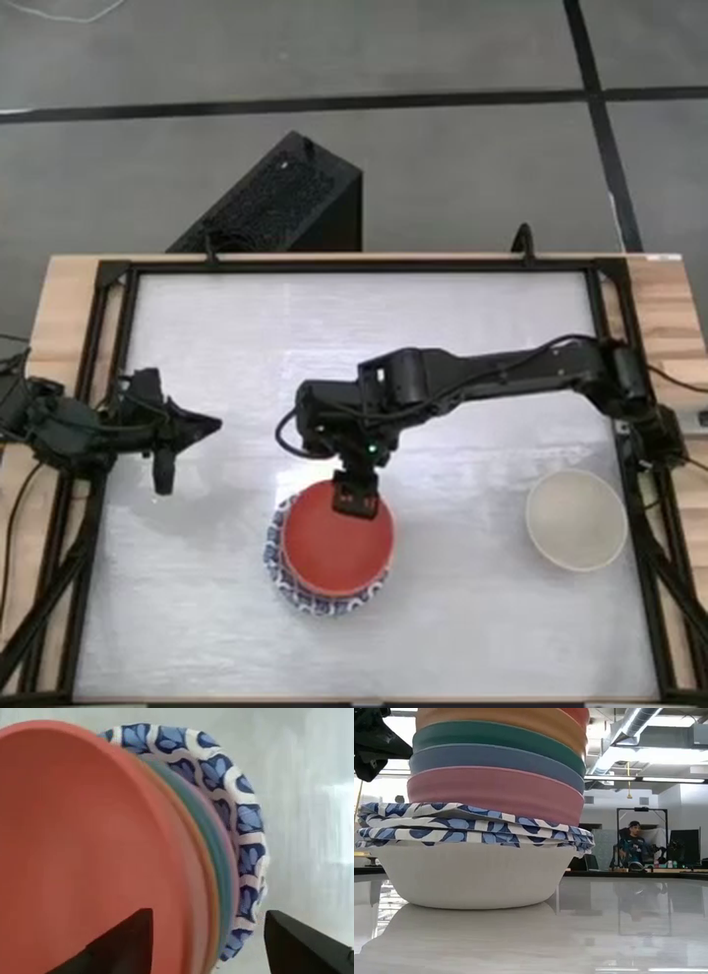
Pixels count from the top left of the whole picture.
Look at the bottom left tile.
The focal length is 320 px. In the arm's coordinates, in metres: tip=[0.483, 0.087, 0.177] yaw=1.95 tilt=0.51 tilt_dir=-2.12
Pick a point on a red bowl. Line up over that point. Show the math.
Red bowl: at (47, 859)
Where the gripper would land: (235, 907)
Offset right in the image ≈ -0.116 m
Offset up in the image ≈ 0.029 m
Image right, in the arm's axes = (cos(yaw), sin(yaw)) = (cos(1.95), sin(1.95)) = (-0.370, 0.929)
Image up, in the arm's axes = (-sin(yaw), cos(yaw)) = (-0.929, -0.370)
Move = offset right * image right + offset up * image up = -0.116 * (-0.370, 0.929) + 0.029 * (-0.929, -0.370) = (0.016, -0.118) m
Target = tip + move = (0.483, 0.087) + (0.016, -0.118) = (0.499, -0.031) m
Distance to move = sqrt(0.016^2 + (-0.118)^2) = 0.119 m
Lined up before moving (within 0.02 m)? 0.119 >= 0.02, so no
